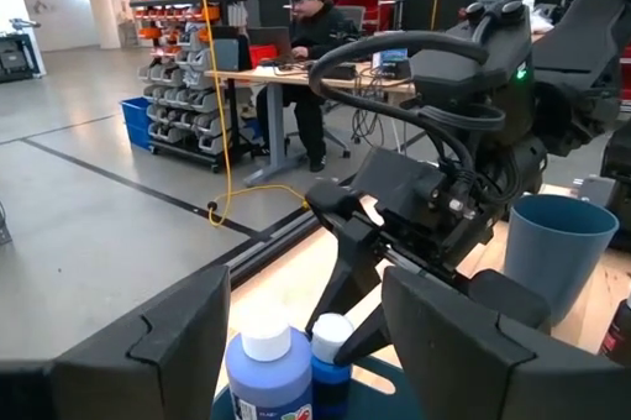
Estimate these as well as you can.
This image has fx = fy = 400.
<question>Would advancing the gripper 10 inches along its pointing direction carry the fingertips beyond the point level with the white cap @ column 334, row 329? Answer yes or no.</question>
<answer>yes</answer>
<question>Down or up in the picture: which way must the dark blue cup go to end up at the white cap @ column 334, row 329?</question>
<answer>down</answer>
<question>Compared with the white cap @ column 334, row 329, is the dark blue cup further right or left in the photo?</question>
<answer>right</answer>
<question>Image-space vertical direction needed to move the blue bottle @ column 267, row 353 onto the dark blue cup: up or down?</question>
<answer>up</answer>
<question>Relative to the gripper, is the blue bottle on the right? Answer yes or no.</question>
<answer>no</answer>
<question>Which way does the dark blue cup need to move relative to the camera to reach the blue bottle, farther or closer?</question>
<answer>closer</answer>
